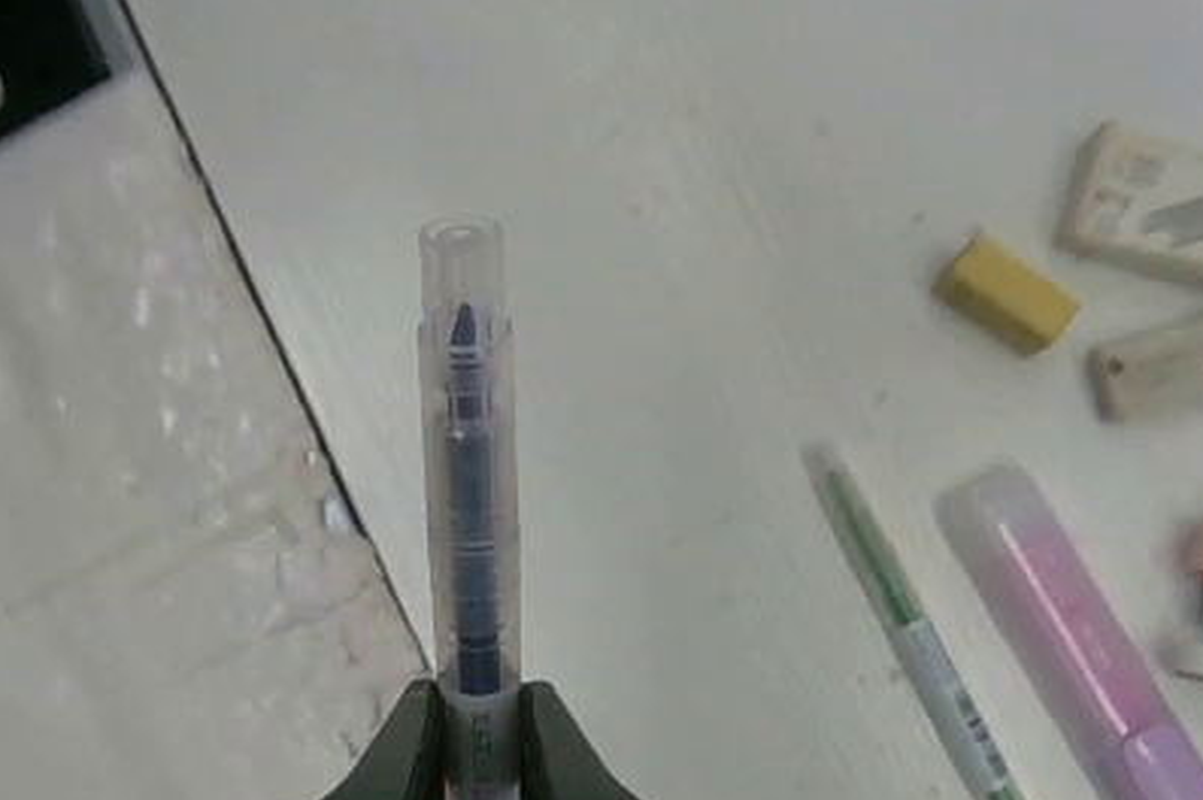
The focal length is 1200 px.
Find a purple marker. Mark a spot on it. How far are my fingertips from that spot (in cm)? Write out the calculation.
Where the fingertips would meet: pixel (482, 686), depth ≈ 14.9 cm
Purple marker: pixel (1098, 677), depth ≈ 29.9 cm
Ahead = object depth - fingertip depth = 29.9 - 14.9 = 15.0 cm
Right of the fingertips ≈ 15.4 cm
Down from the fingertips ≈ 1.6 cm
Distance = √(ahead² + right² + down²) = √(15.0² + 15.4² + 1.6²) = 21.6 cm
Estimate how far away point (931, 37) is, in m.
0.327
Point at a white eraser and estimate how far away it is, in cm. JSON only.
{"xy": [1192, 204], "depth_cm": 30.1}
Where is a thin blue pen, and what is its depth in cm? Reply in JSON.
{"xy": [471, 480], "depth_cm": 11.8}
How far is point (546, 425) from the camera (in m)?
0.333
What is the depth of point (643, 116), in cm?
33.5
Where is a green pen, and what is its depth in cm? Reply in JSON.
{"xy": [949, 683], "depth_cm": 31.3}
